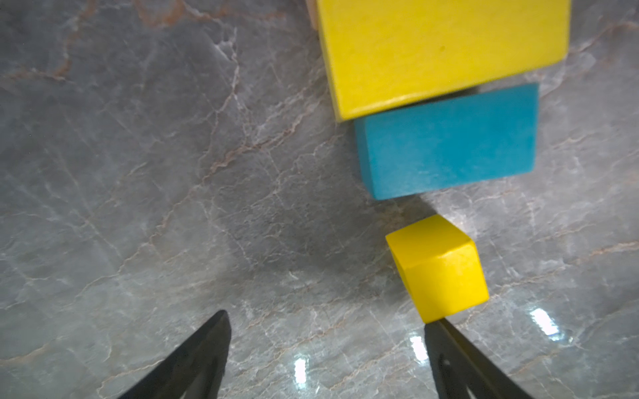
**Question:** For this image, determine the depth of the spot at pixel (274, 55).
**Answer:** 8.0 cm

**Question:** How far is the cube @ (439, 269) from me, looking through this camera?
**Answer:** 7.6 cm

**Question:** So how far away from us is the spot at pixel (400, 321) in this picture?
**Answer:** 11.1 cm

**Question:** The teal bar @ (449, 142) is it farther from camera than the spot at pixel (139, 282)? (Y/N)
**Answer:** N

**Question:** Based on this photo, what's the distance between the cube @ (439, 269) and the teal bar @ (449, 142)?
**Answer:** 4.0 cm

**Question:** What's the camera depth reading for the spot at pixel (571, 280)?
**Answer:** 10.6 cm

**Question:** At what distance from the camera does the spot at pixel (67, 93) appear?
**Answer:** 8.3 cm

